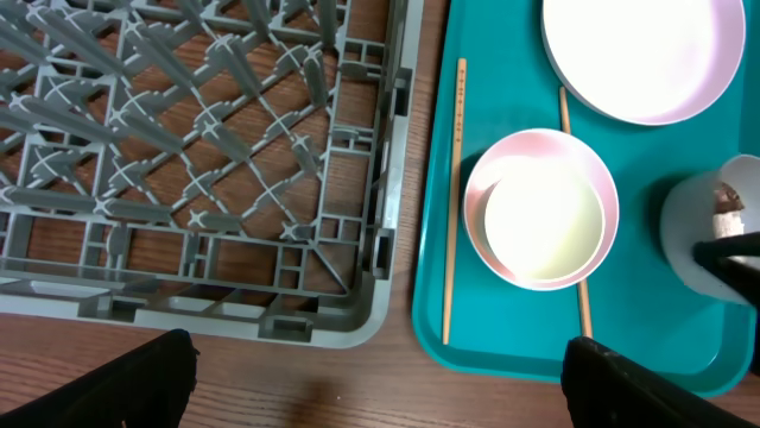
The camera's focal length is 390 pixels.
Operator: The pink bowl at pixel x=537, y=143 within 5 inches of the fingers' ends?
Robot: No
